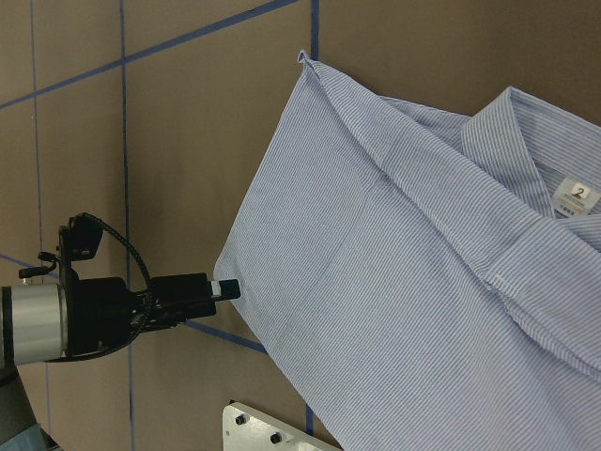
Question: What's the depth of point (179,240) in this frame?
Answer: About 62.2 cm.

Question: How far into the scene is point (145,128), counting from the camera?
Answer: It's roughly 66.8 cm from the lens.

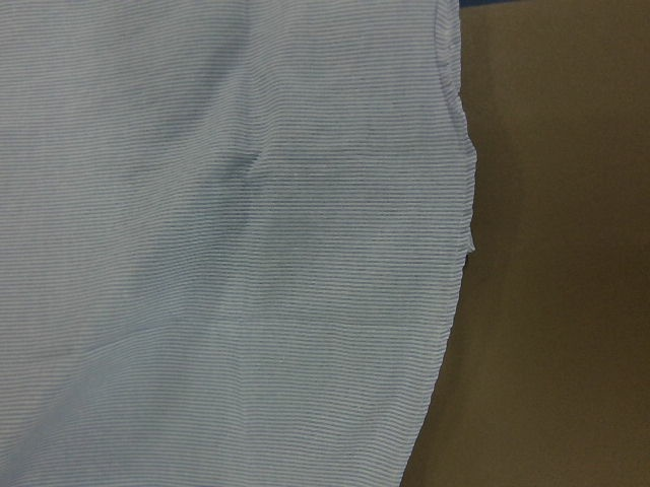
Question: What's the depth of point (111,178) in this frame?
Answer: About 31.3 cm.

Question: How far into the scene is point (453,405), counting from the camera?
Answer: It's roughly 28.8 cm from the lens.

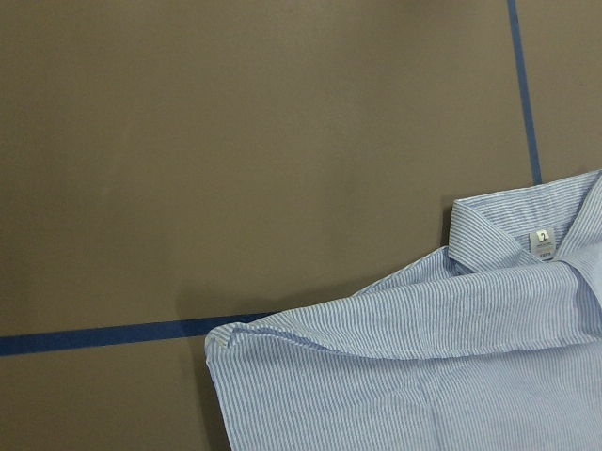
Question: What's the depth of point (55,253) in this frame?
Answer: About 23.6 cm.

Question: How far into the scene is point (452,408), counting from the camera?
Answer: It's roughly 29.5 cm from the lens.

